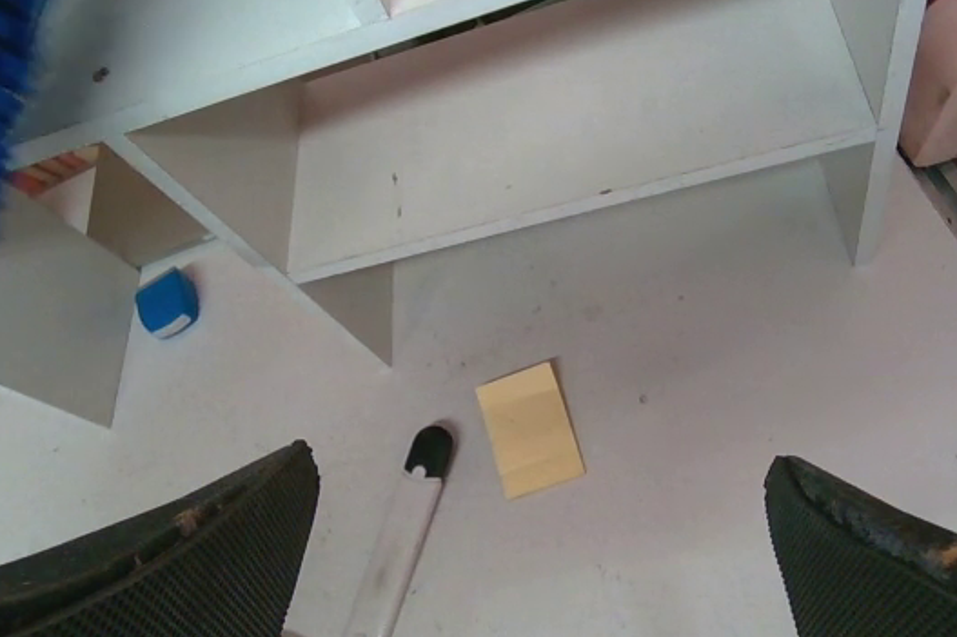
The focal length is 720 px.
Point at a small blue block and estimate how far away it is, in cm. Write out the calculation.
Pixel: (169, 302)
Edges: (142, 322), (195, 287)
Size in pixels = √((195 - 142)² + (322 - 287)²) = 64 px
Actual size ≈ 4.9 cm
Distance from the camera = focal length × actual size / size in pixels = 720 × 4.9 / 64 = 55.1 cm
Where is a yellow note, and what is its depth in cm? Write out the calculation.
Pixel: (527, 421)
Edges: (510, 376), (546, 486)
Size in pixels = √((546 - 510)² + (486 - 376)²) = 116 px
Actual size ≈ 7.5 cm
Distance from the camera = focal length × actual size / size in pixels = 720 × 7.5 / 116 = 46.6 cm
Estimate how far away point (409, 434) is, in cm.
48.0
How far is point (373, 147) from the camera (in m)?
0.417
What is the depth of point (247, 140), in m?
0.382
